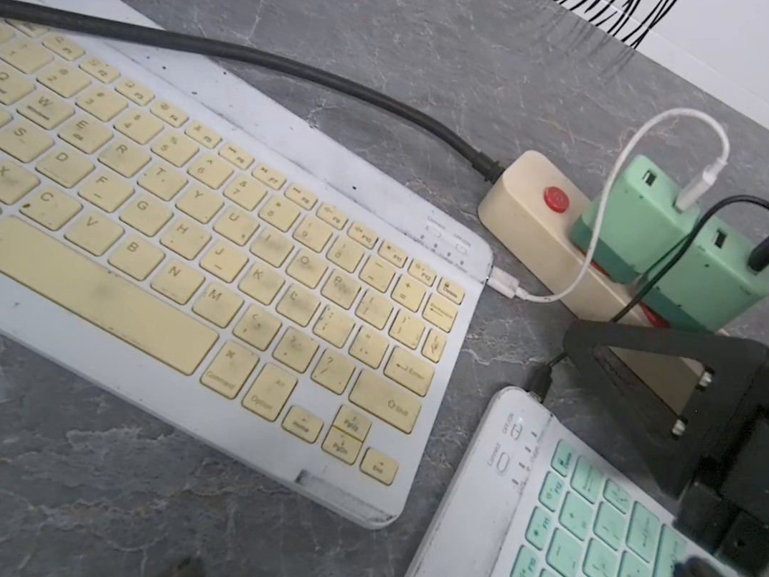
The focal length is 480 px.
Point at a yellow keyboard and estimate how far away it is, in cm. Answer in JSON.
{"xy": [3, 147], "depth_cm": 18.2}
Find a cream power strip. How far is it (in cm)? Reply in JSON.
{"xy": [534, 204], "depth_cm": 25.8}
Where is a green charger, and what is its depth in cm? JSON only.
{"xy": [711, 288], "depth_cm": 22.2}
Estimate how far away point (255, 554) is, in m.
0.162
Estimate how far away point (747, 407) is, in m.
0.176
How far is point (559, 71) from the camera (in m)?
0.394
